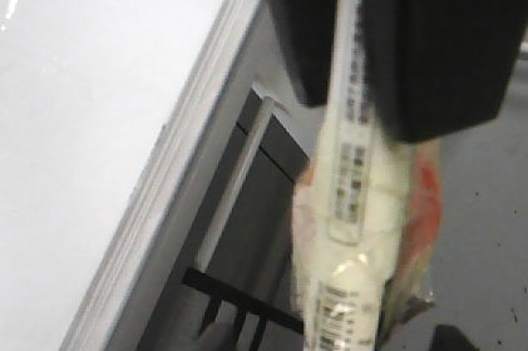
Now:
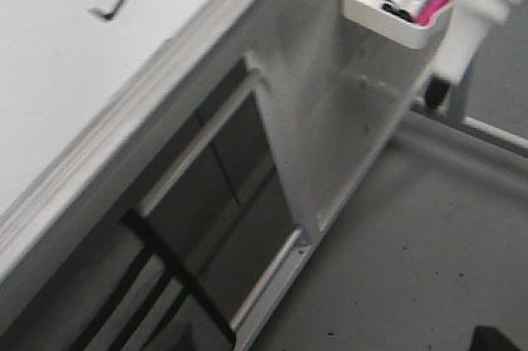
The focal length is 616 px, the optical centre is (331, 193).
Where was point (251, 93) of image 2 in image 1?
[272, 116]
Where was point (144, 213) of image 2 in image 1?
[203, 267]
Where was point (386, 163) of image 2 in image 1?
hidden
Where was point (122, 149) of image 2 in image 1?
[156, 239]
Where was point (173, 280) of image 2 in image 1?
[249, 314]
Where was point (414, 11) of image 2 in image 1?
out of view
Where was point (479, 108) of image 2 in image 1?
hidden
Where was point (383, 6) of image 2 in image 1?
out of view
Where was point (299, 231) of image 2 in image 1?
hidden
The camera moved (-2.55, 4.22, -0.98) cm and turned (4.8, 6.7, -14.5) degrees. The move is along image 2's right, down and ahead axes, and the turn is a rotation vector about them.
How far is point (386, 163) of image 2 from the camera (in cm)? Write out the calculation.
In image 1: hidden, so can't triangulate
Estimated depth ≈ 122.6 cm
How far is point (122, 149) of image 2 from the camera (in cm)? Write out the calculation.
In image 1: (156, 239)
Lens distortion: small
Without the rotation = (156, 239) rotated by (-4.8, -6.7, 14.5) degrees = (61, 237)
Disparity in y = 237 - 149 = 88 px
Pixels from centre = 237 - 193 = 44 px
Depth = (focal length × move down - pixels from centre × move ahead) / disparity = (616 × 4.22 - 44 × (-0.98)) / 88 = (2599.52 - (-43.12)) / 88 = 2642.64 / 88 = 30.0 cm
